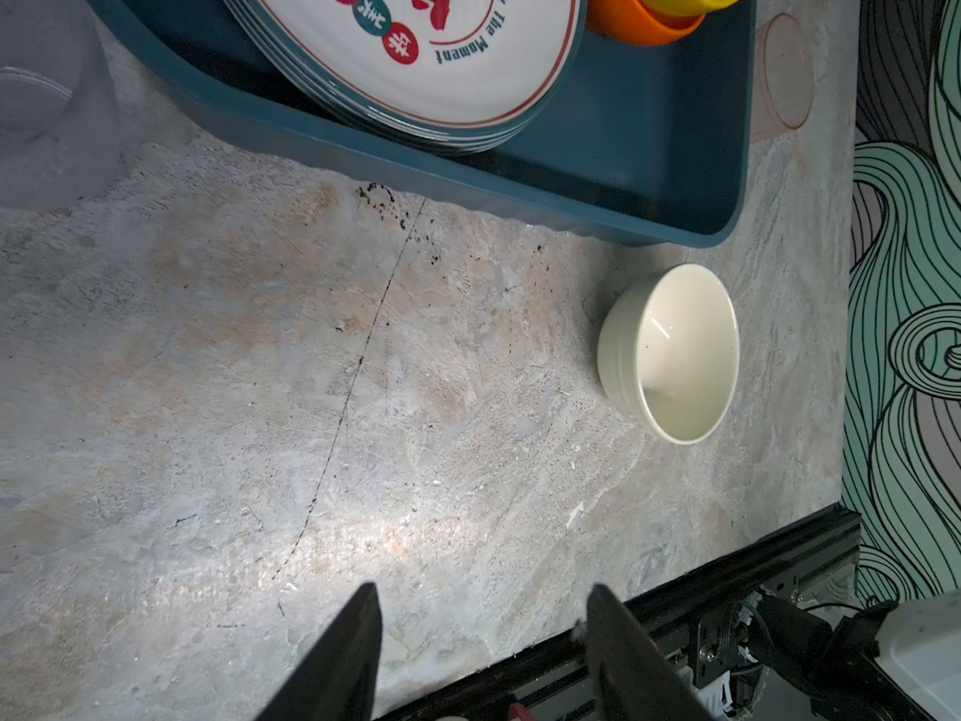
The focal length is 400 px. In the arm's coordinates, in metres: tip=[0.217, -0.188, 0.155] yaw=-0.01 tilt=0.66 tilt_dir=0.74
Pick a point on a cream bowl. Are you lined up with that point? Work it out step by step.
Cream bowl: pixel (668, 336)
Going straight down, the gripper lands at: (343, 462)
Error right in the picture ≈ 0.249 m
Error up in the picture ≈ 0.067 m
Picture right, in the arm's axes = (cos(yaw), sin(yaw)) = (cos(-0.01), sin(-0.01)) = (1.000, -0.010)
Picture up, in the arm's axes = (-sin(yaw), cos(yaw)) = (0.010, 1.000)
Move = error right * picture right + error up * picture up = 0.249 * (1.000, -0.010) + 0.067 * (0.010, 1.000) = (0.250, 0.065) m
Target = tip + move = (0.217, -0.188) + (0.250, 0.065) = (0.467, -0.123) m
Length of the move = sqrt(0.250^2 + 0.065^2) = 0.258 m
Lined up (within 0.02 m)? 0.258 >= 0.02, so no
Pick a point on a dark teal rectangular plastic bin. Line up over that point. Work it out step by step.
Dark teal rectangular plastic bin: pixel (624, 166)
Going straight down, the gripper lands at: (343, 462)
Error right in the picture ≈ 0.214 m
Error up in the picture ≈ 0.192 m
Picture right, in the arm's axes = (cos(yaw), sin(yaw)) = (cos(-0.01), sin(-0.01)) = (1.000, -0.010)
Picture up, in the arm's axes = (-sin(yaw), cos(yaw)) = (0.010, 1.000)
Move = error right * picture right + error up * picture up = 0.214 * (1.000, -0.010) + 0.192 * (0.010, 1.000) = (0.216, 0.190) m
Target = tip + move = (0.217, -0.188) + (0.216, 0.190) = (0.433, 0.002) m
Length of the move = sqrt(0.216^2 + 0.190^2) = 0.288 m
Lined up to begin with (within 0.02 m)? 0.288 >= 0.02, so no
